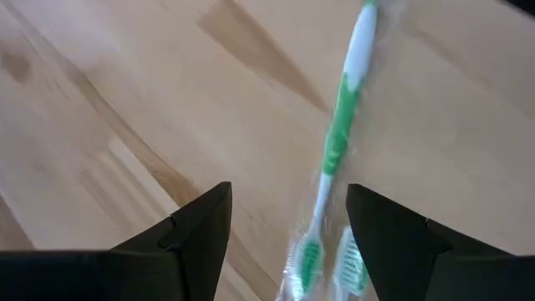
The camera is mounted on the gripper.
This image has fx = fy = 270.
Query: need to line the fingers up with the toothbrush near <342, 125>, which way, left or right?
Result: Right.
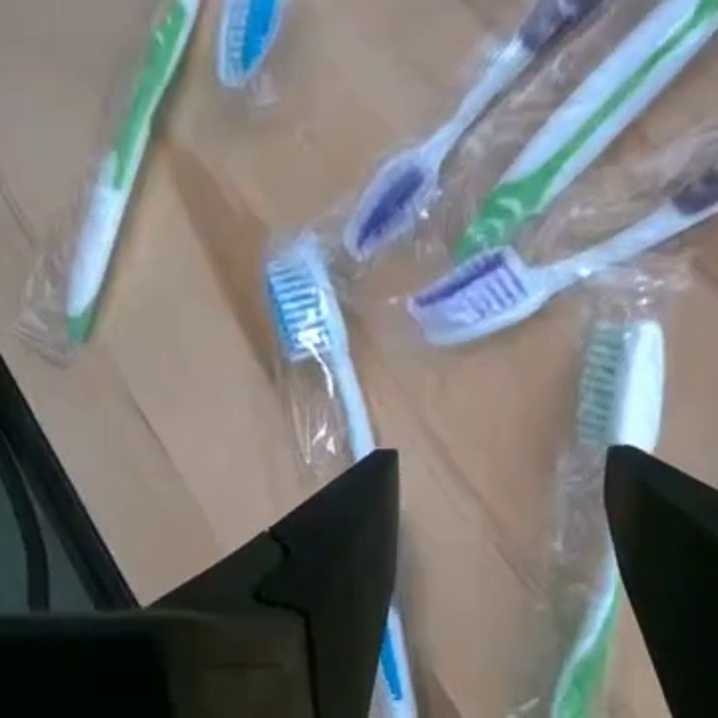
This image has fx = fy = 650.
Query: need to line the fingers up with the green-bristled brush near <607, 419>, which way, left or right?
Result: Right.
